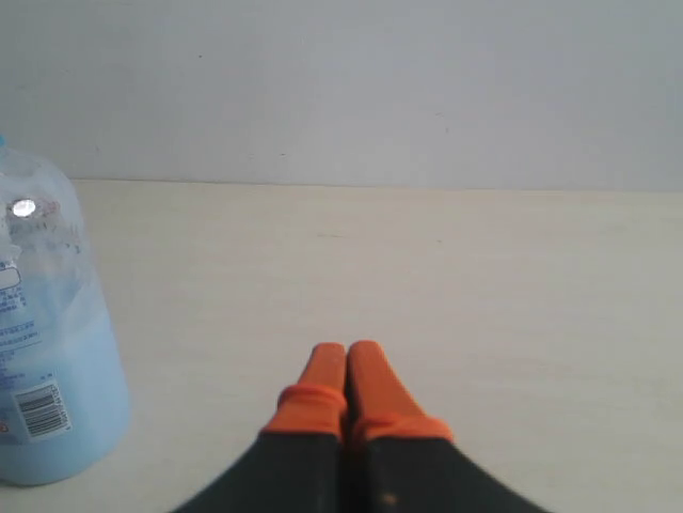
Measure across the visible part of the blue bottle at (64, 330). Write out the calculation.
Real size ≈ 17.9 cm
Edges: (64, 175), (64, 478)
Size in the image = 478 - 175 = 303 px
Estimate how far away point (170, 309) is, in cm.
46.4
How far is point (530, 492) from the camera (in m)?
0.31
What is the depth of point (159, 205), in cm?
64.5
